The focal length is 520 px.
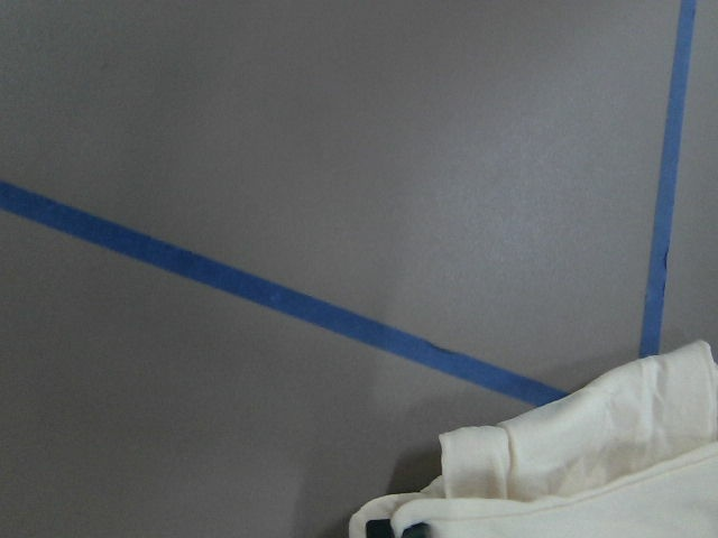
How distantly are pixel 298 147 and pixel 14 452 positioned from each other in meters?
0.15

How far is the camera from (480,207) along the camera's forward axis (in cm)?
23.4

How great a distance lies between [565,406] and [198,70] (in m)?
0.21

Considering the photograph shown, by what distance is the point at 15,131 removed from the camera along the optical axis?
0.653 feet

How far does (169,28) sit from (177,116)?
0.04 meters

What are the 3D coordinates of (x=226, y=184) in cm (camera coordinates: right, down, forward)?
(-5.4, -3.6, 21.2)

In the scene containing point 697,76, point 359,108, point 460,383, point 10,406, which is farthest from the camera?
point 697,76

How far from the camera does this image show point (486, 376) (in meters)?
0.21

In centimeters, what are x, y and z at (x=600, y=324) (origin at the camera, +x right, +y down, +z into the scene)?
(10.7, 2.3, 23.2)

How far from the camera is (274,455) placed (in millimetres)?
189

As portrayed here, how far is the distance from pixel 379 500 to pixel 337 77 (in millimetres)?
179

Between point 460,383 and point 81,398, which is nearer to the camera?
point 81,398

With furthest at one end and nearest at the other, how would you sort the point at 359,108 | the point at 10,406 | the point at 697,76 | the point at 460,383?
the point at 697,76, the point at 359,108, the point at 460,383, the point at 10,406

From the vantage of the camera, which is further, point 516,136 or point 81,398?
point 516,136

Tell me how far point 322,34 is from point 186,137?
82 mm

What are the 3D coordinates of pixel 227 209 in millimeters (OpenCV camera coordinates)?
(-53, -25, 209)

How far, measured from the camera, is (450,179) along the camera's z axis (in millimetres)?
235

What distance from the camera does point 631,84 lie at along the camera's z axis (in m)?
0.28

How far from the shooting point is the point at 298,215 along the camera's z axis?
0.21m

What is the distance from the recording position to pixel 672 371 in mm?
227

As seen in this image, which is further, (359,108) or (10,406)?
(359,108)

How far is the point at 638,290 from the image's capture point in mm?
242

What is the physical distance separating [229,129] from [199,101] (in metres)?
0.02
